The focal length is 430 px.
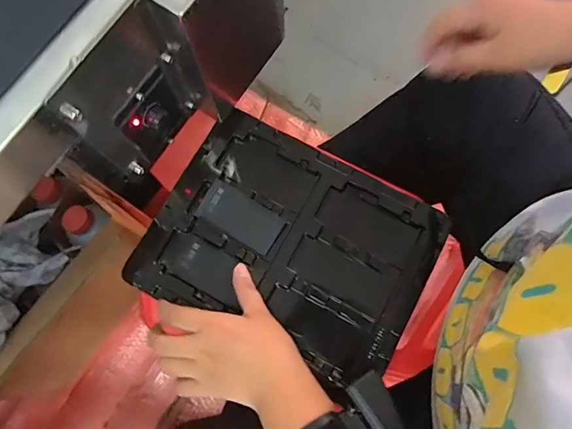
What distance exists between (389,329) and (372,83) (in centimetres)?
86.6

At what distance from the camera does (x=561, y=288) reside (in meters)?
0.245

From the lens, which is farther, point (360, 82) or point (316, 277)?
point (360, 82)

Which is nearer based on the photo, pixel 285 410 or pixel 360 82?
pixel 285 410

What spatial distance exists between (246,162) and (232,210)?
0.190 ft

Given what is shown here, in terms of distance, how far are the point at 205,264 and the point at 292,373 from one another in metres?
0.148

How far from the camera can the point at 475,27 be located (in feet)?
1.175

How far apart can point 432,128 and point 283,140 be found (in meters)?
0.309

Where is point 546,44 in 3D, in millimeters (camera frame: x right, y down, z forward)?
(202, -133, 337)

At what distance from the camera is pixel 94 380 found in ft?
2.992

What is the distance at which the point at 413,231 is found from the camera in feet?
1.472

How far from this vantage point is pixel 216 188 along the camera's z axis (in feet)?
1.496

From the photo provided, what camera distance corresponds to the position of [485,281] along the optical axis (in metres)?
0.362

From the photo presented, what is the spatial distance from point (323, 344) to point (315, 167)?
0.183 m

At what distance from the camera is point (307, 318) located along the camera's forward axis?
430 mm

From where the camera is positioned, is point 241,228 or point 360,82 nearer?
point 241,228

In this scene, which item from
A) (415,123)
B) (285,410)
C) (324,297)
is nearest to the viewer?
(285,410)

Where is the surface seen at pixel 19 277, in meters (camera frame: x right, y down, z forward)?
(-0.426, 0.101, 0.692)

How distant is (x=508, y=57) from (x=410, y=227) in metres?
0.179

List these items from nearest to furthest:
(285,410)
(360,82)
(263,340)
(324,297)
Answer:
1. (285,410)
2. (263,340)
3. (324,297)
4. (360,82)

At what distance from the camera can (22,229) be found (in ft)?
2.383

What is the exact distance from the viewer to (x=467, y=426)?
0.964 feet

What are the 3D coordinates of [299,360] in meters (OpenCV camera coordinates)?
(0.011, 0.124, 0.370)
